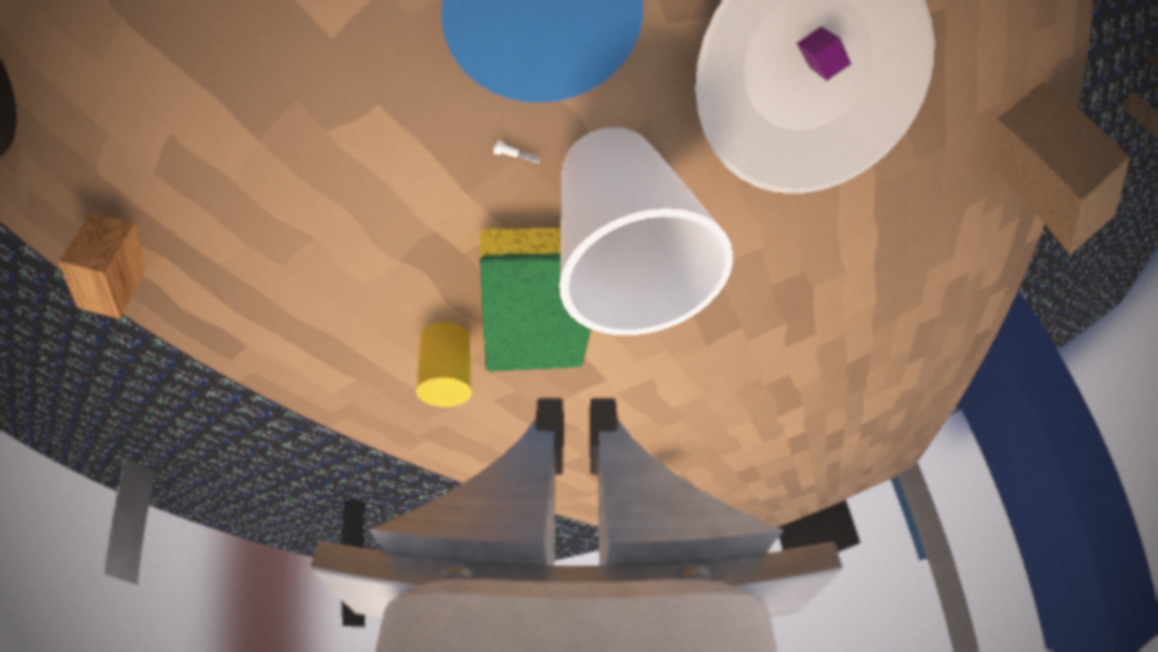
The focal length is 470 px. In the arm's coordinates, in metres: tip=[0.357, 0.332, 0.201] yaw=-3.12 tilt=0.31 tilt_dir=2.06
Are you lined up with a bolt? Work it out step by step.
Bolt: at (514, 153)
Where the gripper would land: (528, 109)
Error right in the image: about -0.008 m
Error up in the image: about -0.021 m
Image right, in the arm's axes = (cos(yaw), sin(yaw)) = (cos(-3.12), sin(-3.12)) = (-1.000, -0.022)
Image up, in the arm's axes = (-sin(yaw), cos(yaw)) = (0.022, -1.000)
Move = error right * image right + error up * image up = -0.008 * (-1.000, -0.022) + (-0.021) * (0.022, -1.000) = (0.008, 0.021) m
Goal = tip + move = (0.357, 0.332) + (0.008, 0.021) = (0.365, 0.353) m
Distance to move = sqrt(0.008^2 + 0.021^2) = 0.022 m
Lined up (within 0.02 m)? 0.022 >= 0.02, so no
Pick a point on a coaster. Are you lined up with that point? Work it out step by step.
Coaster: at (540, 44)
Where the gripper would land: (528, 109)
Error right in the image: about 0.007 m
Error up in the image: about 0.034 m
Image right, in the arm's axes = (cos(yaw), sin(yaw)) = (cos(-3.12), sin(-3.12)) = (-1.000, -0.022)
Image up, in the arm's axes = (-sin(yaw), cos(yaw)) = (0.022, -1.000)
Move = error right * image right + error up * image up = 0.007 * (-1.000, -0.022) + 0.034 * (0.022, -1.000) = (-0.006, -0.034) m
Goal = tip + move = (0.357, 0.332) + (-0.006, -0.034) = (0.351, 0.298) m
Distance to move = sqrt((-0.006)^2 + (-0.034)^2) = 0.035 m
Lined up (within 0.02 m)? 0.035 >= 0.02, so no
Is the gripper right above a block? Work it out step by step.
Block: at (824, 53)
Where the gripper would land: (528, 109)
Error right in the image: about 0.137 m
Error up in the image: about 0.042 m
Image right, in the arm's axes = (cos(yaw), sin(yaw)) = (cos(-3.12), sin(-3.12)) = (-1.000, -0.022)
Image up, in the arm's axes = (-sin(yaw), cos(yaw)) = (0.022, -1.000)
Move = error right * image right + error up * image up = 0.137 * (-1.000, -0.022) + 0.042 * (0.022, -1.000) = (-0.136, -0.045) m
Goal = tip + move = (0.357, 0.332) + (-0.136, -0.045) = (0.221, 0.287) m
Distance to move = sqrt((-0.136)^2 + (-0.045)^2) = 0.143 m
Lined up (within 0.02 m)? 0.143 >= 0.02, so no
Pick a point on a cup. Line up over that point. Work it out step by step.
Cup: at (641, 254)
Where the gripper would land: (528, 109)
Error right in the image: about 0.051 m
Error up in the image: about -0.064 m
Image right, in the arm's axes = (cos(yaw), sin(yaw)) = (cos(-3.12), sin(-3.12)) = (-1.000, -0.022)
Image up, in the arm's axes = (-sin(yaw), cos(yaw)) = (0.022, -1.000)
Move = error right * image right + error up * image up = 0.051 * (-1.000, -0.022) + (-0.064) * (0.022, -1.000) = (-0.052, 0.063) m
Goal = tip + move = (0.357, 0.332) + (-0.052, 0.063) = (0.305, 0.395) m
Distance to move = sqrt((-0.052)^2 + 0.063^2) = 0.082 m
Lined up already (within 0.02 m)? 0.082 >= 0.02, so no
